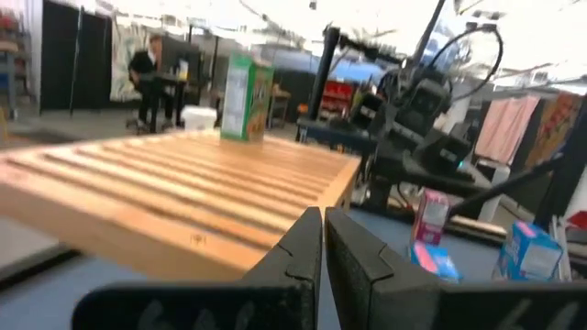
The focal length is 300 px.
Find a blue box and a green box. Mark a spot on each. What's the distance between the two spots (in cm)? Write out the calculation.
Blue box: at (530, 253), depth: about 40.7 cm
Green box: at (249, 79), depth: about 43.6 cm
Gap across the image: about 46.5 cm
Depth gap = 43.6 - 40.7 = 2.9 cm
Distance = sqrt(gap across the image^2 + depth gap^2) = sqrt(46.5^2 + 2.9^2) = 46.6 cm
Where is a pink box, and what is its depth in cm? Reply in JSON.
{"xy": [433, 209], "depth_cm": 51.1}
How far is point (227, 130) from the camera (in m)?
0.461
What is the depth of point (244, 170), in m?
0.308
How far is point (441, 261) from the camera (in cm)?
28.2
